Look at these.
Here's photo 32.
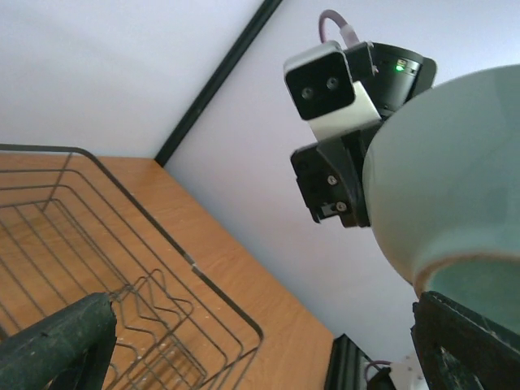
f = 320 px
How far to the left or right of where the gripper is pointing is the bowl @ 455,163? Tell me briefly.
Close to 70 mm to the right.
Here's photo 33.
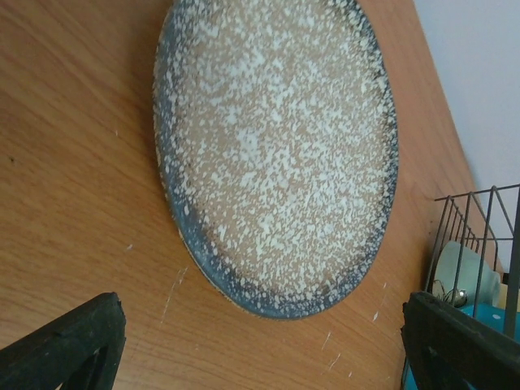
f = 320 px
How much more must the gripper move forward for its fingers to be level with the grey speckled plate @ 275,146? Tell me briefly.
Around 154 mm to go.
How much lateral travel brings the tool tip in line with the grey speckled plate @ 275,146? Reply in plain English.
Roughly 10 mm to the right for the grey speckled plate @ 275,146.
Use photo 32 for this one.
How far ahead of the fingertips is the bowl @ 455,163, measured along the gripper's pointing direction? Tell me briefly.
Approximately 37 mm.
